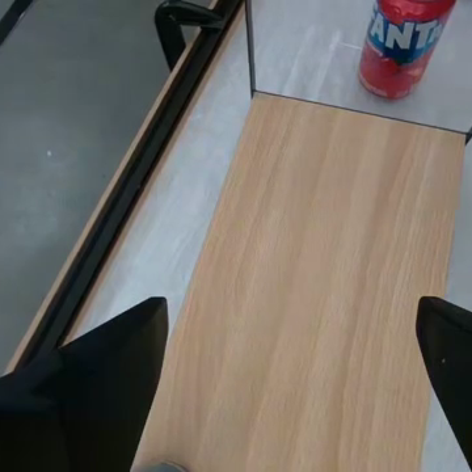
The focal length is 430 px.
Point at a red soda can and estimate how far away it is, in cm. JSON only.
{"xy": [409, 20], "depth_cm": 34.0}
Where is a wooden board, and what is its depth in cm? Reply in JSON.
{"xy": [293, 391], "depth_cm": 31.0}
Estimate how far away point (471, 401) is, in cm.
8.2
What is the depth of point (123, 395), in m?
0.08
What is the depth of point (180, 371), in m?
0.32
